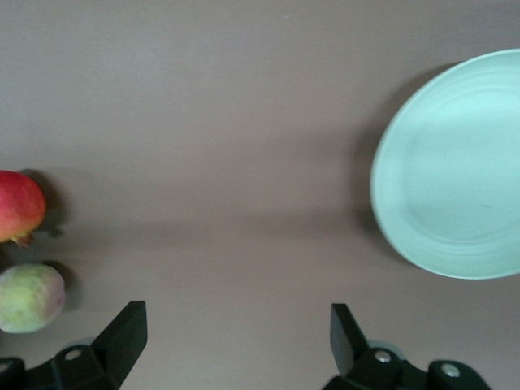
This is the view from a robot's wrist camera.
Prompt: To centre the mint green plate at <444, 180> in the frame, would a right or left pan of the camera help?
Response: Right.

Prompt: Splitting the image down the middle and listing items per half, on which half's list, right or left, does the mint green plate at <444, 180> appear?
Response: Right.

